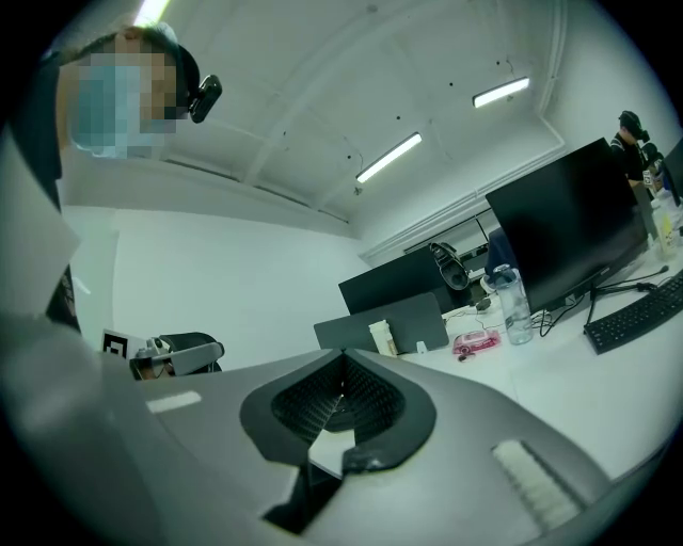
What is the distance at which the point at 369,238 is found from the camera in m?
3.858

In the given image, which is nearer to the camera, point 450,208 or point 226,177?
point 226,177

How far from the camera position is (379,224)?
12.046 feet

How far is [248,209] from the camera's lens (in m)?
2.200

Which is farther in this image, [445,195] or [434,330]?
[445,195]

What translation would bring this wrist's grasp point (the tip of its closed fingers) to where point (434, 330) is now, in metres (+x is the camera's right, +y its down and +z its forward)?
(0.390, 0.196, 0.494)

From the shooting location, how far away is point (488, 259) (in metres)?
0.939

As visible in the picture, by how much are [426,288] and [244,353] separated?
1688mm

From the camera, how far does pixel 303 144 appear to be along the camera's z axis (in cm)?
211.9

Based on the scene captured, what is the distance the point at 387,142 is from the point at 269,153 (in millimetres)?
1983

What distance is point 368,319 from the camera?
80.6 centimetres

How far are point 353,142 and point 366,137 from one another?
0.230m

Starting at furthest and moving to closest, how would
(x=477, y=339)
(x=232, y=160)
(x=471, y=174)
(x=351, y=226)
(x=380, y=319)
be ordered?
(x=351, y=226), (x=471, y=174), (x=232, y=160), (x=380, y=319), (x=477, y=339)

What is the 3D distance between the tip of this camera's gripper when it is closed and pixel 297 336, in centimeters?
195.8

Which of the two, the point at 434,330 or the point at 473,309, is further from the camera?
the point at 473,309

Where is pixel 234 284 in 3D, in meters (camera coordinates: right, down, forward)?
(-1.228, 0.151, 1.604)

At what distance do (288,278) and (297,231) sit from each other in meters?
0.984

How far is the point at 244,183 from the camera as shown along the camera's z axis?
7.514 ft

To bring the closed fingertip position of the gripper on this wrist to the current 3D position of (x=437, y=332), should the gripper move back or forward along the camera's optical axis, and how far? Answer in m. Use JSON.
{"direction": "forward", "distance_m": 0.487}

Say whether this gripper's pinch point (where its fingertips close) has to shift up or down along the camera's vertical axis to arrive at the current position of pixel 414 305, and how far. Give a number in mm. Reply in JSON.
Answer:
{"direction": "down", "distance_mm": 98}

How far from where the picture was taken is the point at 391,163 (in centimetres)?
280.8

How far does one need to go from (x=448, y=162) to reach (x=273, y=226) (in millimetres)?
3555

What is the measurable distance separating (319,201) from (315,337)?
266.2cm

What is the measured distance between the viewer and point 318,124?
1844mm

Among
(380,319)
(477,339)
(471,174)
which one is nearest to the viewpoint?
(477,339)

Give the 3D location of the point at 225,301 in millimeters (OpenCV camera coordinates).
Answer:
(-1239, 321, 1458)

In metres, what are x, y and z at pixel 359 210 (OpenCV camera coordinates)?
(0.407, -1.574, 4.035)
